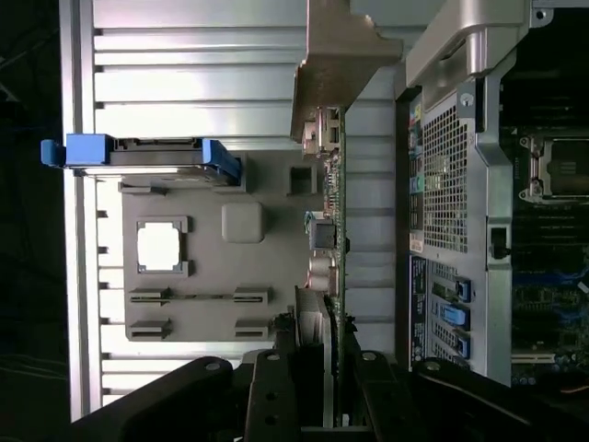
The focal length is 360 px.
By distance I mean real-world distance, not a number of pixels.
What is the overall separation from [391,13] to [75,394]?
54.9 cm

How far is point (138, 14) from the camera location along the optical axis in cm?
39.5

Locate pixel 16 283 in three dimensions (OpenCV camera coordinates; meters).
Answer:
(-0.988, 0.205, 1.275)

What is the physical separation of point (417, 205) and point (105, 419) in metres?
0.331

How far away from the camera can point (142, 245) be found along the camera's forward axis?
0.378m

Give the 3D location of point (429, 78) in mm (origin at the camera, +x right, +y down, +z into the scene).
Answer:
(121, -131, 320)

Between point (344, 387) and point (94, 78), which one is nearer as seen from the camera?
point (344, 387)

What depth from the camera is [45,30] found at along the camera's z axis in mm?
1244

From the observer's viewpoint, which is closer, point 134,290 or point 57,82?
point 134,290

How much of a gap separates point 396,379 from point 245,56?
1.253ft

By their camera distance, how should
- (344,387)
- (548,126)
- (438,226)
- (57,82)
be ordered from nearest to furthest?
(344,387) < (438,226) < (548,126) < (57,82)

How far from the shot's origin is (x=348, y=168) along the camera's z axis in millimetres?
396

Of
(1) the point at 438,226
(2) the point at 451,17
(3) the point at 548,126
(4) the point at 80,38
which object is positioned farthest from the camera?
(4) the point at 80,38

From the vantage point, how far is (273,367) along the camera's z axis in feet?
0.335

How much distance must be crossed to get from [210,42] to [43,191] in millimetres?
1170

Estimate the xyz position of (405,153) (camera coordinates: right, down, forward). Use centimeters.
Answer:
(11.7, -7.5, 37.8)

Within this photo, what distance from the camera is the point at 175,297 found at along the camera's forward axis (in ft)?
1.239

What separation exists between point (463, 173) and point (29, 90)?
4.930ft

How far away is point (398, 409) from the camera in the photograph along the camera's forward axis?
80mm

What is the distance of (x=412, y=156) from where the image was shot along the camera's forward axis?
0.369m

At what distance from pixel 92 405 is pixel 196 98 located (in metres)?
0.366

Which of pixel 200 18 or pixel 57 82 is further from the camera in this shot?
pixel 57 82

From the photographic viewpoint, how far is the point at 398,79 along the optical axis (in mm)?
370
